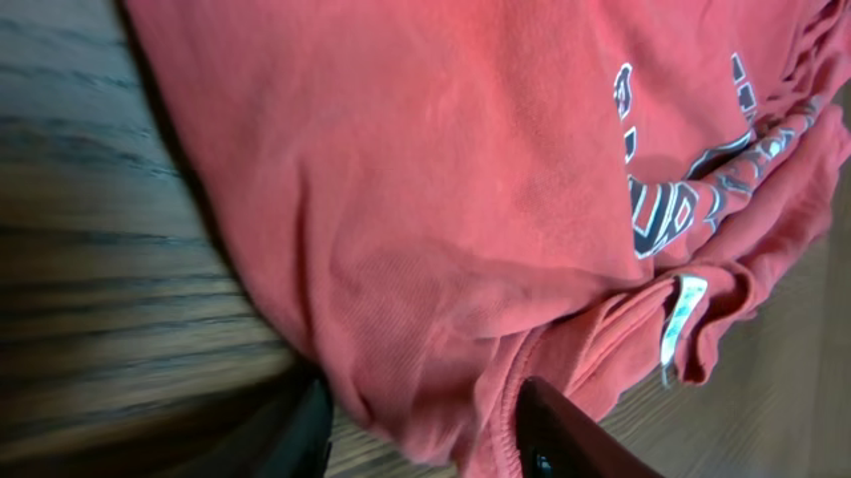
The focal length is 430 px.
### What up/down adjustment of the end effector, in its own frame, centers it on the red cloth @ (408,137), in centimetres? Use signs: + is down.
-5.0

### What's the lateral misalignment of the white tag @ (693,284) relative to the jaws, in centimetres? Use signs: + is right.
+10.4

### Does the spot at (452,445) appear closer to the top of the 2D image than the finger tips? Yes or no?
no

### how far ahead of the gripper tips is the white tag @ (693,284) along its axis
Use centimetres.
7.1

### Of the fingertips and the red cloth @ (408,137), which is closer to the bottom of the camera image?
the fingertips

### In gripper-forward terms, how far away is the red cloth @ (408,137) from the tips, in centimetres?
2.9

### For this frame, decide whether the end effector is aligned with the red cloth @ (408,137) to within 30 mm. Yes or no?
no

